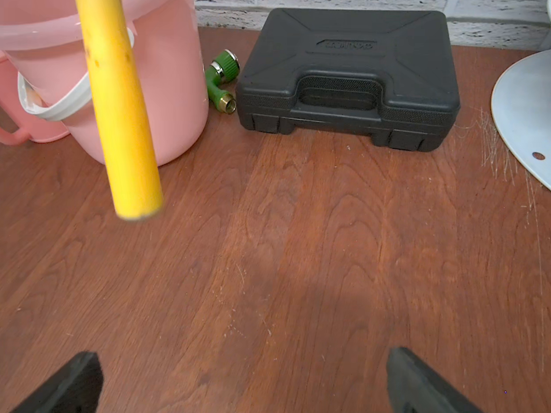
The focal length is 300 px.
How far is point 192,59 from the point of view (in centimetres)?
30.4

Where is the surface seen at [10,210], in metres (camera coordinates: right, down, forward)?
(-0.332, 0.005, 0.340)

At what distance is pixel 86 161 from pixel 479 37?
61.2cm

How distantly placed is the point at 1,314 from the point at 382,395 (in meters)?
0.353

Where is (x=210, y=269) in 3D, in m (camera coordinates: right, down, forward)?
(-0.065, 0.057, 0.287)

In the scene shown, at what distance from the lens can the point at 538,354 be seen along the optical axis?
0.243 meters

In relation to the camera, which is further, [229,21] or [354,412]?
[229,21]

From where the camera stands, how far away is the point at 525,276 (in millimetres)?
276

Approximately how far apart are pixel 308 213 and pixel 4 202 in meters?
0.381

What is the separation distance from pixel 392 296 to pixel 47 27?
33.8 centimetres

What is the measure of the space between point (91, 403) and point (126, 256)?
0.235 meters

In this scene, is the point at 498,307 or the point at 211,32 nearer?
the point at 498,307

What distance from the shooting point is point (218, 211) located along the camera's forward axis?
0.324 meters

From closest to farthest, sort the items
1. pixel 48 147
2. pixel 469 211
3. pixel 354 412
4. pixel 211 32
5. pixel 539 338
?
pixel 354 412 → pixel 539 338 → pixel 469 211 → pixel 48 147 → pixel 211 32

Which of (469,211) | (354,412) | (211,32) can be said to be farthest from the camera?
(211,32)

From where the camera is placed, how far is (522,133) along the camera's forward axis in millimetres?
357

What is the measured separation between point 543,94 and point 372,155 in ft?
0.719

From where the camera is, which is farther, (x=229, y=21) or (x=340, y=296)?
(x=229, y=21)

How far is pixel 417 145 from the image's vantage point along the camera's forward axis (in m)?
0.339

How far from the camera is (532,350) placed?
0.804ft

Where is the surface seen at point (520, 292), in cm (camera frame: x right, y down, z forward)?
(19.9, 6.5, 26.9)

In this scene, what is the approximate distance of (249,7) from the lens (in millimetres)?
526

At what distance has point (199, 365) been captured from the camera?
0.794ft
